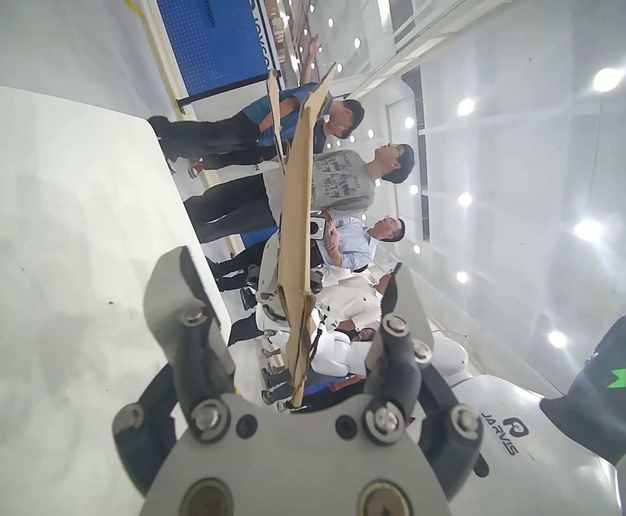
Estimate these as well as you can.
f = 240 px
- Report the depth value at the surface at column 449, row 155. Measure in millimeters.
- 3220 millimeters
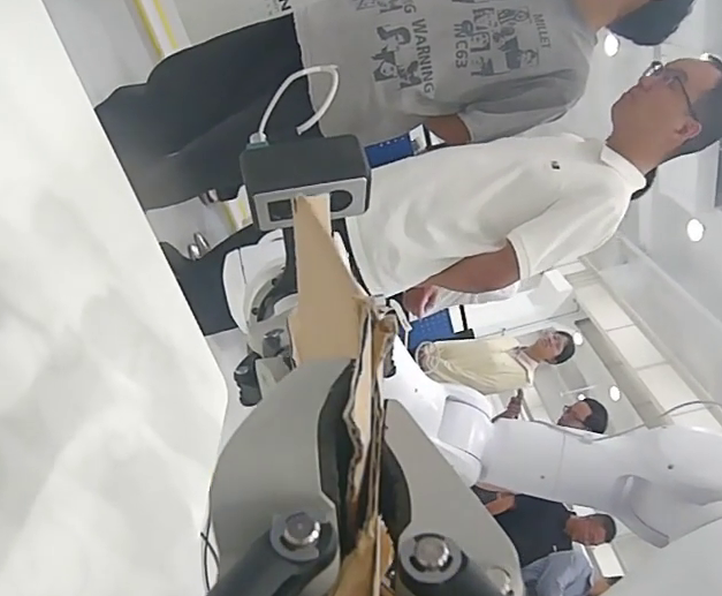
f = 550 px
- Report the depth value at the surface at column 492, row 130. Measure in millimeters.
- 1426 millimeters
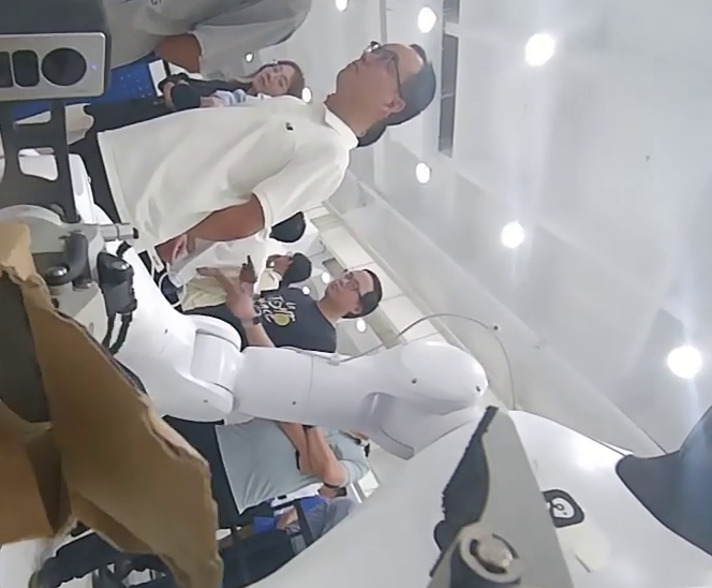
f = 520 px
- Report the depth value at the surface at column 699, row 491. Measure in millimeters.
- 467 millimeters
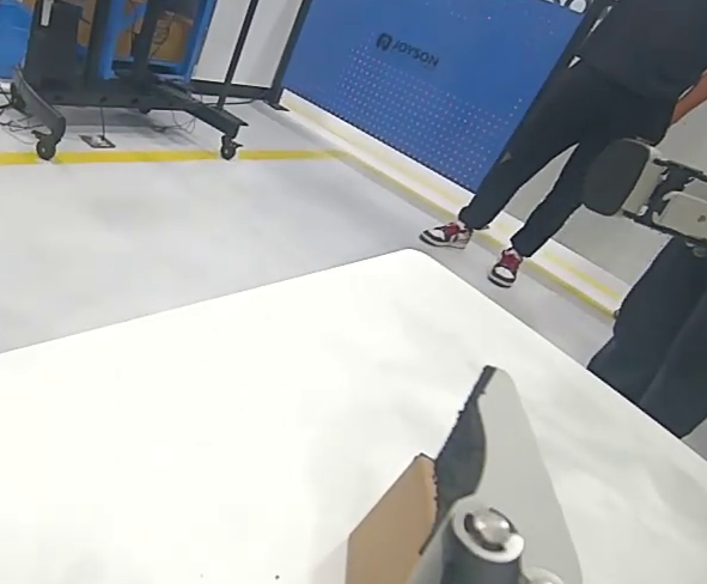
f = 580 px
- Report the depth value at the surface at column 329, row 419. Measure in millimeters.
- 463 millimeters
